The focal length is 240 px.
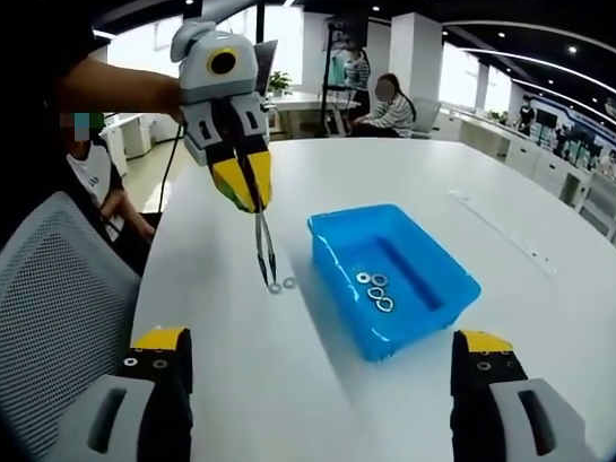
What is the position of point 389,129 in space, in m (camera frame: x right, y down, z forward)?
(0.730, -0.929, 1.943)

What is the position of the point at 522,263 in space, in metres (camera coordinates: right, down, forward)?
(0.344, 0.056, 0.266)

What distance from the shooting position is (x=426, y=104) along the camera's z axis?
6.336 feet

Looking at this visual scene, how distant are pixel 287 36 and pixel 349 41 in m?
2.655

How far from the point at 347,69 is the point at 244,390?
210.7 cm

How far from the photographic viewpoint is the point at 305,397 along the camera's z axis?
15.7 centimetres

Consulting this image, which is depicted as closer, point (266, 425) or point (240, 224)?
point (266, 425)

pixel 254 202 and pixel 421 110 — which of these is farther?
pixel 421 110

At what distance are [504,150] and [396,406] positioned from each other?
3969 mm

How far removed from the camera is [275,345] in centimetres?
19.7

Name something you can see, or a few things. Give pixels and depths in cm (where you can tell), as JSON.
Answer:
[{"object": "washers", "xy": [289, 281], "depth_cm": 26.1}, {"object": "tweezers", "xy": [262, 245]}]

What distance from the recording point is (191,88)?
0.560 feet

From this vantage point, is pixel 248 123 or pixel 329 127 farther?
pixel 329 127

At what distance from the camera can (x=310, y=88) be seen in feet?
12.284

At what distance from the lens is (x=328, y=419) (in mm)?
140

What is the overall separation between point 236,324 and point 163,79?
0.298m

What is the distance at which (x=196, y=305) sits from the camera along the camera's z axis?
227 mm

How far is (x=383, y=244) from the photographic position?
0.308 m
